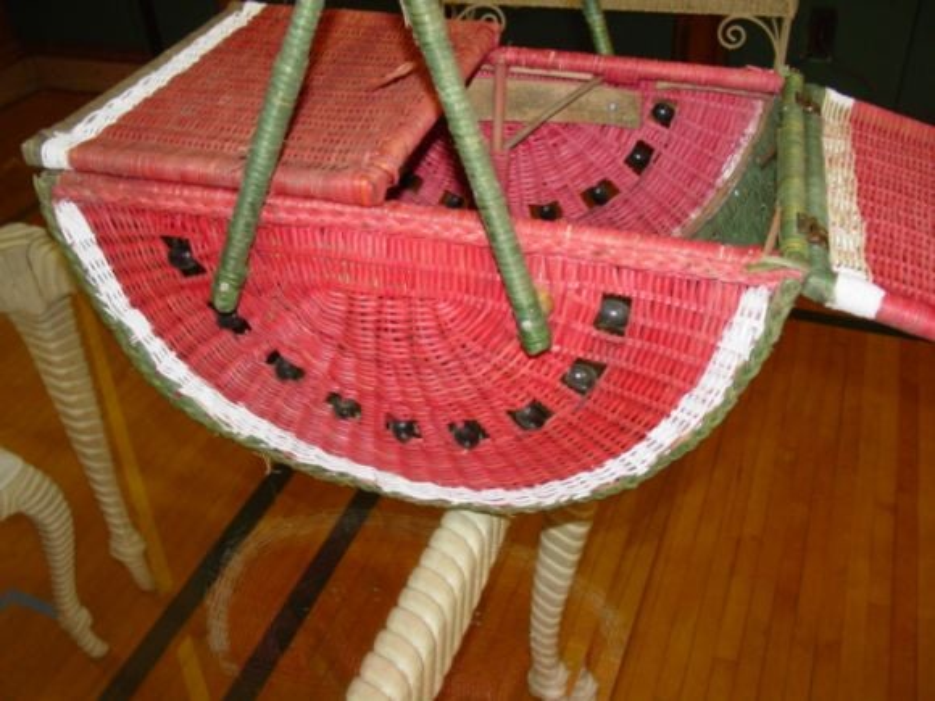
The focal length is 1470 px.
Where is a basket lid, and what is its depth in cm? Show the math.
Position in the image: (228, 102)
Endpoints: (28, 144), (495, 44)
Apparent size = √((495 - 28)² + (144 - 44)²) = 478 px
Actual size ≈ 29.0 cm
Distance = focal length × actual size / apparent size = 1470 × 29.0 / 478 = 89.2 cm
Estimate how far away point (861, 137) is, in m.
0.964
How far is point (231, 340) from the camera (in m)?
0.905
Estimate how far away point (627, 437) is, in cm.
87.7
